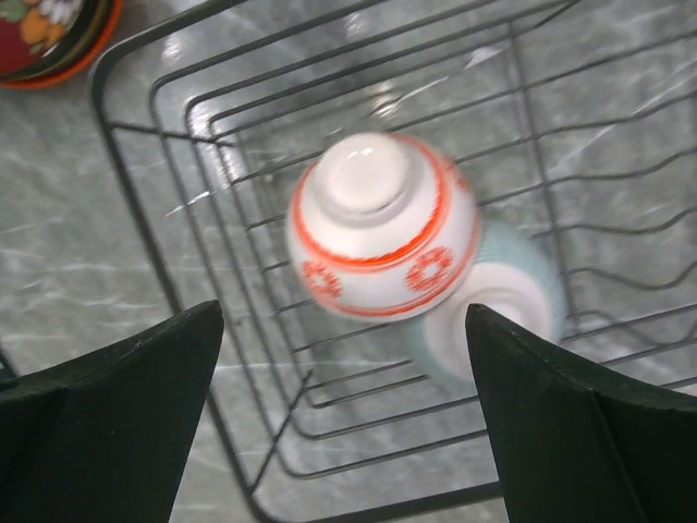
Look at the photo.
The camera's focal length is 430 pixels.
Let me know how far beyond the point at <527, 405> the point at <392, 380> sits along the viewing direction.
23 cm
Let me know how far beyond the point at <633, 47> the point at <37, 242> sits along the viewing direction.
5 cm
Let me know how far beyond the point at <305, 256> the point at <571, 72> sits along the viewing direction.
5 cm
